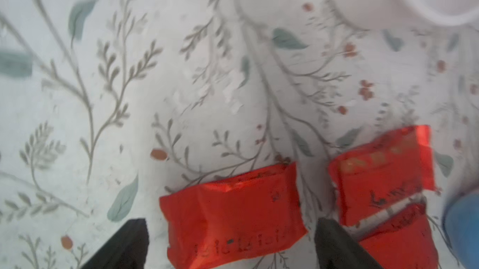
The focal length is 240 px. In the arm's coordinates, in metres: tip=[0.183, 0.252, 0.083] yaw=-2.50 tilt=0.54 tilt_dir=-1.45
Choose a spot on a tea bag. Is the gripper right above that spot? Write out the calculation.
Tea bag: pixel (224, 207)
Going straight down, the gripper lands at: (206, 183)
Gap right in the picture: about 0.012 m
Gap up in the picture: about -0.015 m
Picture right, in the arm's axes = (cos(yaw), sin(yaw)) = (cos(-2.50), sin(-2.50)) = (-0.801, -0.598)
Picture up, in the arm's axes = (-sin(yaw), cos(yaw)) = (0.598, -0.801)
Move = gap right * picture right + gap up * picture up = 0.012 * (-0.801, -0.598) + (-0.015) * (0.598, -0.801) = (-0.019, 0.005) m
Target = tip + move = (0.183, 0.252) + (-0.019, 0.005) = (0.164, 0.257) m
Distance to move = sqrt((-0.019)^2 + 0.005^2) = 0.01965 m
Lined up (within 0.02 m)? 0.01965 < 0.02, so yes
